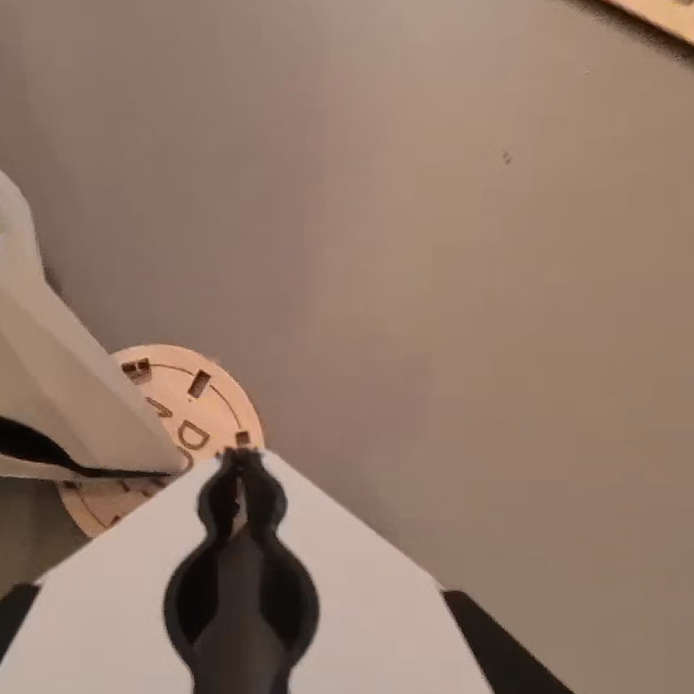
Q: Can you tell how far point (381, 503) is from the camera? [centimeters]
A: About 16.0 cm.
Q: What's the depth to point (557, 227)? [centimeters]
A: About 16.4 cm.
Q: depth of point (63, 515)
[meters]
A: About 0.159 m.
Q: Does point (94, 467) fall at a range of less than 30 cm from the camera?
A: Yes.
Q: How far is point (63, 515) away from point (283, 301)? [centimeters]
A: About 7.5 cm.
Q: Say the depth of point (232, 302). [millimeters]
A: About 163 mm.
